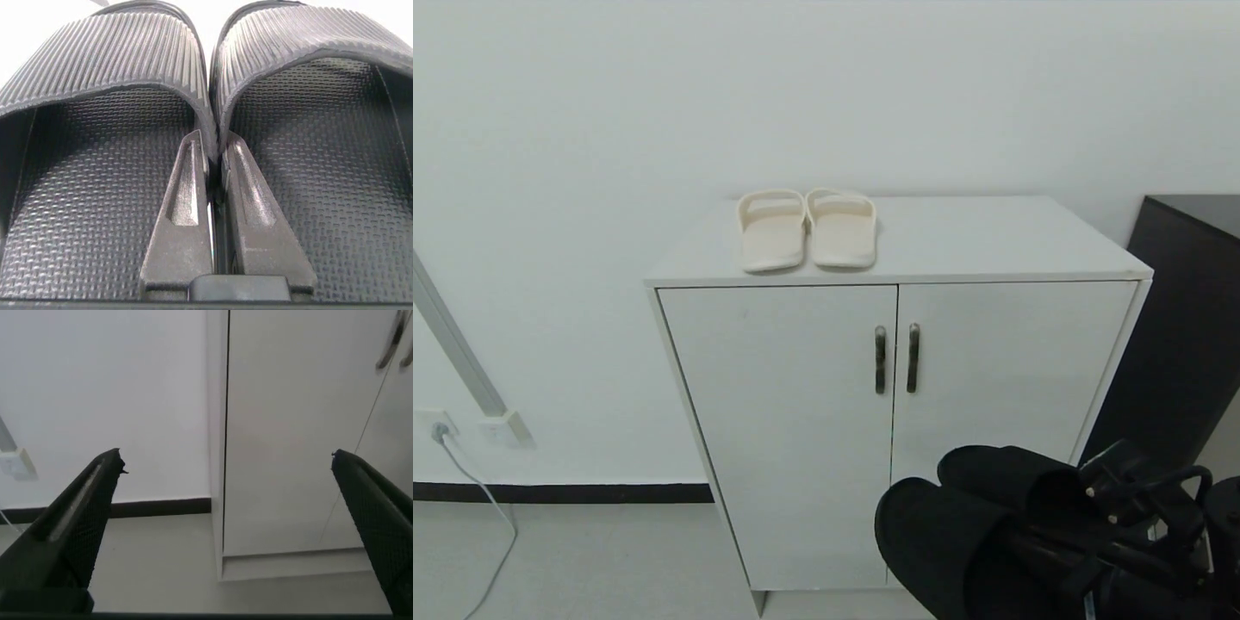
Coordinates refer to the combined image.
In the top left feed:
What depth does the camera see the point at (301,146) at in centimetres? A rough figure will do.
14 cm.
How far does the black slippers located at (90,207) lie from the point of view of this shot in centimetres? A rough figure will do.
12 cm.
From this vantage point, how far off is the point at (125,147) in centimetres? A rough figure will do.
14 cm.
